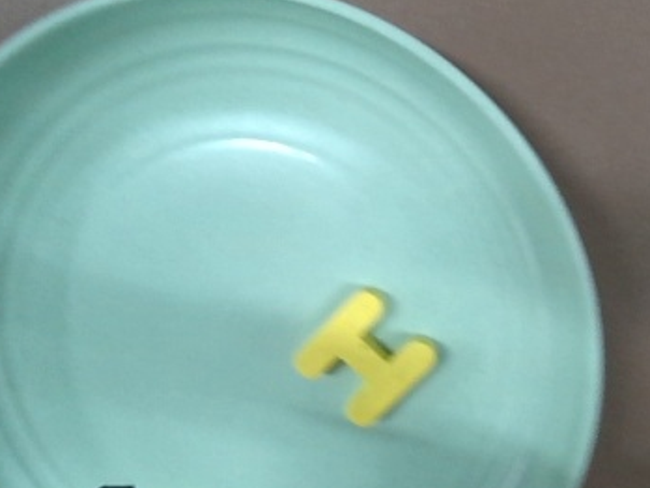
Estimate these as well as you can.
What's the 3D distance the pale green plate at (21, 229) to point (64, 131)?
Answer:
3.3 centimetres
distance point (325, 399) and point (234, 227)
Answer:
5.8 centimetres
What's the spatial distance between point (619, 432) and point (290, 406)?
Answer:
9.8 centimetres
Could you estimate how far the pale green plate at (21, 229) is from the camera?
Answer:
22.6 centimetres
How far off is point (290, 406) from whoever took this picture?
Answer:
22.0 centimetres
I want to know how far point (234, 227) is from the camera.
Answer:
21.5 centimetres
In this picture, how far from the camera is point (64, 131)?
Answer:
21.7 centimetres
